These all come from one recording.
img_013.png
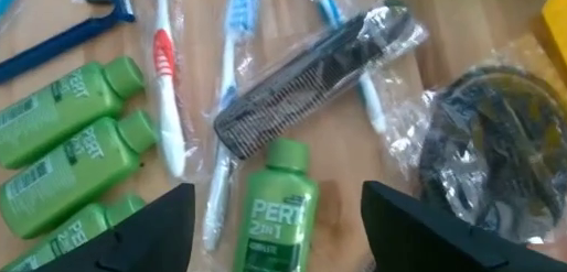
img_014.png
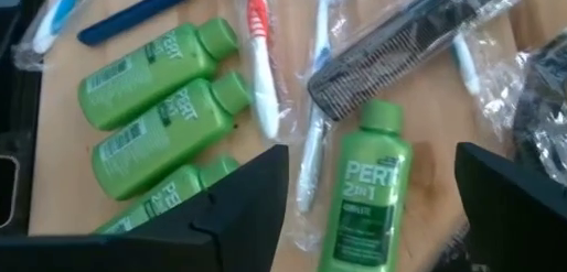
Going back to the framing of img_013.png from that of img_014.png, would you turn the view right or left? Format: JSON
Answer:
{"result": "right"}
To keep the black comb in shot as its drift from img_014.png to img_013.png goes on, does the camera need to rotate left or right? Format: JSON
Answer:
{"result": "left"}
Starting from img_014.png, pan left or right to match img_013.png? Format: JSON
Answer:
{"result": "right"}
